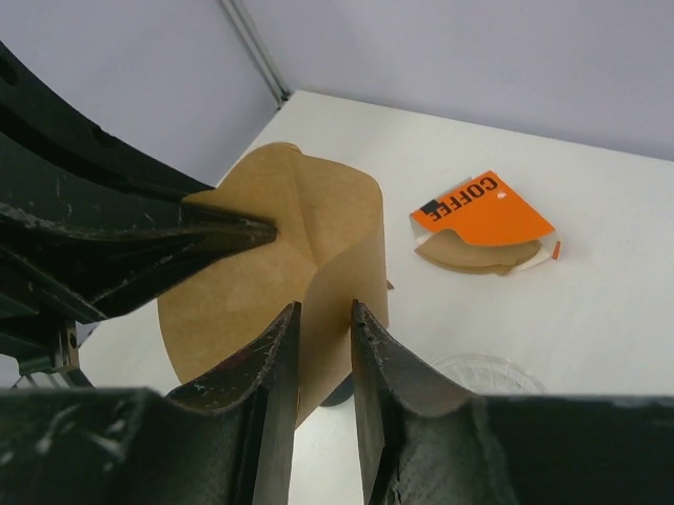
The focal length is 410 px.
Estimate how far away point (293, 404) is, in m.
0.117
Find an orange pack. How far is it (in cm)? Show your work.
Location: (478, 228)
Edge pixels: (418, 246), (535, 211)
Span in pixels = √((535 - 418)² + (246 - 211)²) = 122 px
Physical span ≈ 15.9 cm
Distance from the camera = focal length · physical span / span in pixels = 410 · 15.9 / 122 = 53.4 cm
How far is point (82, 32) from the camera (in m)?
0.644
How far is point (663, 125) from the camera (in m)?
0.502
